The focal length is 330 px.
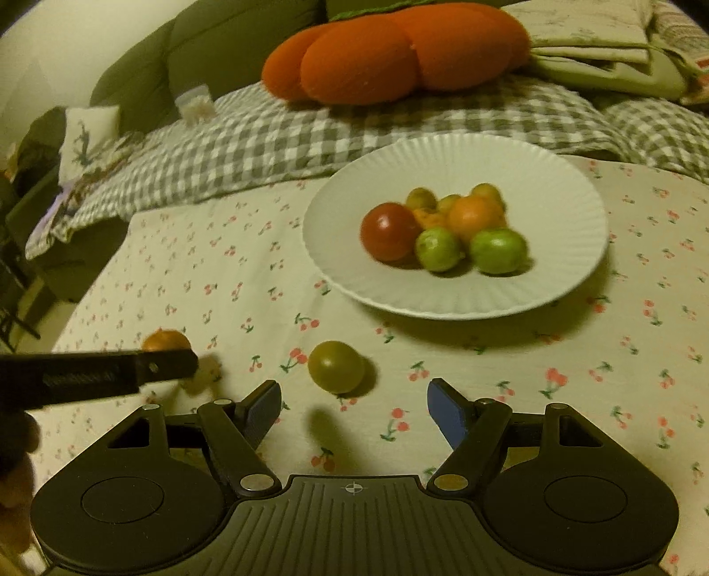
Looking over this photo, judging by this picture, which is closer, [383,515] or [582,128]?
[383,515]

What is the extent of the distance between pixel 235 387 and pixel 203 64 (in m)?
1.03

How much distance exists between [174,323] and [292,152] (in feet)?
0.74

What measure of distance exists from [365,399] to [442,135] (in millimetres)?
243

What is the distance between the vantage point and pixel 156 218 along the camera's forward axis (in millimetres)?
419

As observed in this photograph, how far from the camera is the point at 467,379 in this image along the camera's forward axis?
16.6 cm

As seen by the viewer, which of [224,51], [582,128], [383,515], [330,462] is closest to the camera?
[383,515]

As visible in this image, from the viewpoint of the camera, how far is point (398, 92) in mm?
290

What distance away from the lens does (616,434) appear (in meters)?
0.12

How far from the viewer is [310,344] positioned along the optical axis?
211 millimetres

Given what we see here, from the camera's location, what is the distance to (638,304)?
0.16 metres

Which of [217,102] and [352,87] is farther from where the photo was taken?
[217,102]

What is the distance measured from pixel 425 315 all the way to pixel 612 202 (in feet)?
0.74

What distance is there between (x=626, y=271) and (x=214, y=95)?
106.6 cm

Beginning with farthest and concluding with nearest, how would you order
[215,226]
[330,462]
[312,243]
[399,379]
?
[215,226], [312,243], [399,379], [330,462]

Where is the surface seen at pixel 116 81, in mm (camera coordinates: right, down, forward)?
(-927, -873, 792)

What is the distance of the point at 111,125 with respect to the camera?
32.15 inches

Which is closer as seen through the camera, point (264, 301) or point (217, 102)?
point (264, 301)

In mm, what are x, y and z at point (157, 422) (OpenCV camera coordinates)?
(-53, 31, 72)

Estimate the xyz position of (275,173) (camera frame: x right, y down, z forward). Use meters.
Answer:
(-0.094, -0.156, 0.355)

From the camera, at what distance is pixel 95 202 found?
0.53 m

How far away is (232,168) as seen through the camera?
0.37 meters

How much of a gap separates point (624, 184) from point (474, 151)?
15.1 centimetres
